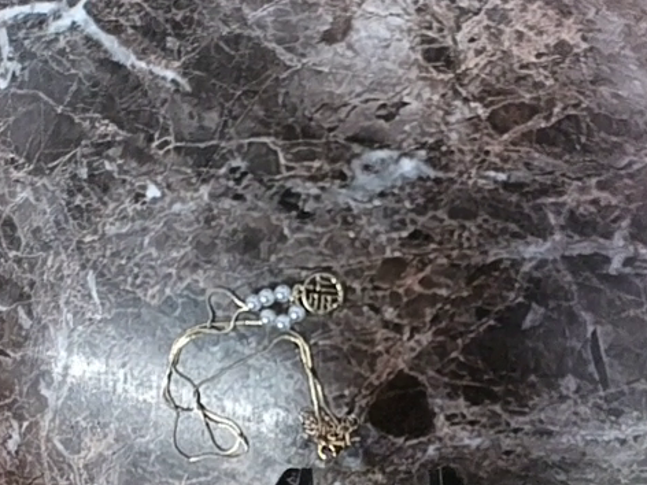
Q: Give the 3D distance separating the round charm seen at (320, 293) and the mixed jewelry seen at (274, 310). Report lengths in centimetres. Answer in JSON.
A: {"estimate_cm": 1.1}
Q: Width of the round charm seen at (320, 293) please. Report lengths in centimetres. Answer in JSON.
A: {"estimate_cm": 1.0}
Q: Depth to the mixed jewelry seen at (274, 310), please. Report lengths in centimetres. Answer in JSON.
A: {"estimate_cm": 10.5}
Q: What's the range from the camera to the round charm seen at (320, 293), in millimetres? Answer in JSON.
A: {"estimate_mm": 104}
